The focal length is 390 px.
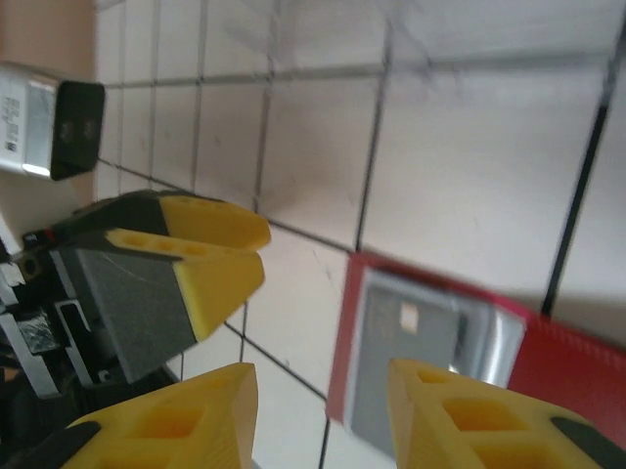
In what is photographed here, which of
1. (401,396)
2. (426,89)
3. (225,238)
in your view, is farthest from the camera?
(225,238)

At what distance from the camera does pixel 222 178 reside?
1.048 feet

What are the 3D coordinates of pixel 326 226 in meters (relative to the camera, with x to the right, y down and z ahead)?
(0.008, -0.008, 0.239)

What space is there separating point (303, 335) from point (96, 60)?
0.513 metres

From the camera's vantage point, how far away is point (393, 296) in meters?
0.190

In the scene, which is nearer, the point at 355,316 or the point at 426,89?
the point at 426,89

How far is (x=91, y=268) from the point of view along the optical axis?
5.55 inches

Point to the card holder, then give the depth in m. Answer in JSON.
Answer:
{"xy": [577, 361], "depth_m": 0.141}

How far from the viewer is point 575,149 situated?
143 mm

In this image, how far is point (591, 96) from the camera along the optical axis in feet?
0.456

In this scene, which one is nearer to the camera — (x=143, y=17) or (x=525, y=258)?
(x=525, y=258)

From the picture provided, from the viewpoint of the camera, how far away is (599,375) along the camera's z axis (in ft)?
0.449

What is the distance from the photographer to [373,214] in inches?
8.37

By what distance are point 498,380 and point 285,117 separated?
19.7 cm

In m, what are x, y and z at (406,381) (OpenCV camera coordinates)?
(0.019, 0.028, 0.076)

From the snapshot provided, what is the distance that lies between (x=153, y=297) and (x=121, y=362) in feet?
0.106

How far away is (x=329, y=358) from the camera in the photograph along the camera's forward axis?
9.63 inches

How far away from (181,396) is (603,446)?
2.71 inches
